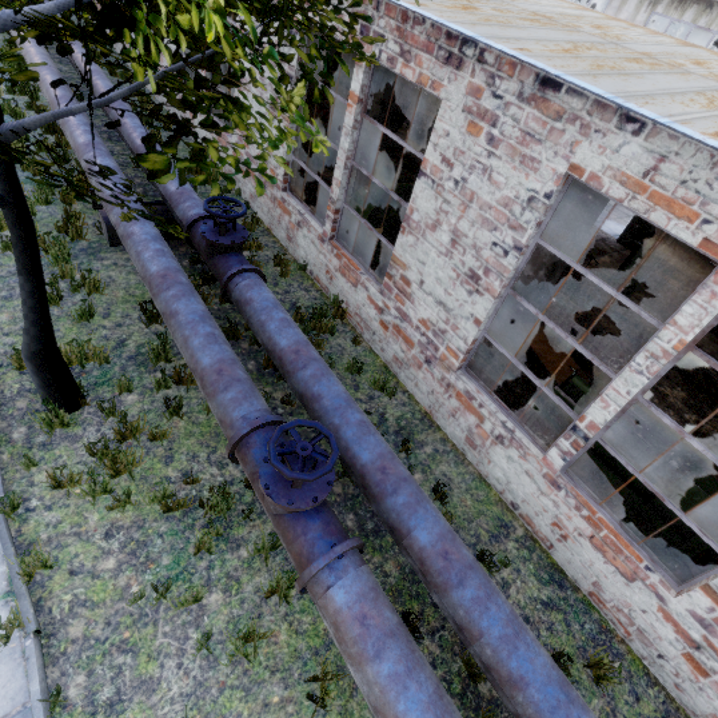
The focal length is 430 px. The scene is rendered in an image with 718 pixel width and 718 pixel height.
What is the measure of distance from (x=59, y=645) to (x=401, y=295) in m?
5.80

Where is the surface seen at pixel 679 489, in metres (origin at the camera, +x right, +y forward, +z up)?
(4.20, 5.38, -1.69)

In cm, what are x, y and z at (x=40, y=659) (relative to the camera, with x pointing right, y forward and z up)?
(-282, 412, -268)

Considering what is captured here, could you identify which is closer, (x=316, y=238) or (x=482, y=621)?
(x=482, y=621)

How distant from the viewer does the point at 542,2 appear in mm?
7879

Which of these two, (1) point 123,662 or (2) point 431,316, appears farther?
(2) point 431,316

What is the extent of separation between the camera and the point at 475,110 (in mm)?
4971

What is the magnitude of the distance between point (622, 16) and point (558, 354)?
2414 centimetres

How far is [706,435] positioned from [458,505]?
6164 millimetres

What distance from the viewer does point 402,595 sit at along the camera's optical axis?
5.18m

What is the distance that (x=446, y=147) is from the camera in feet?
17.9

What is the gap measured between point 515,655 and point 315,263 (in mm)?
7306

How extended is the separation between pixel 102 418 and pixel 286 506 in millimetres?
3215

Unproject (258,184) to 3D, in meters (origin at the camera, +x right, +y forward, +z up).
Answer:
(-0.79, 3.39, 1.38)

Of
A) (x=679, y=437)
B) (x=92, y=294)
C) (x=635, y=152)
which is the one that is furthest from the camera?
(x=679, y=437)

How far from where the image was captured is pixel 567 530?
5598 millimetres

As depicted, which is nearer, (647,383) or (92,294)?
(647,383)

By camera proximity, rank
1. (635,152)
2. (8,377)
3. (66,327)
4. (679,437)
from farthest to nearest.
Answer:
(679,437), (66,327), (8,377), (635,152)

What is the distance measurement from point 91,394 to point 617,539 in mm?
7091

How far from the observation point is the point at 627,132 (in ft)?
12.3

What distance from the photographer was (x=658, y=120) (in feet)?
11.0

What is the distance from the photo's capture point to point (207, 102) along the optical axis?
3469 millimetres

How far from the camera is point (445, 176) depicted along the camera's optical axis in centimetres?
562
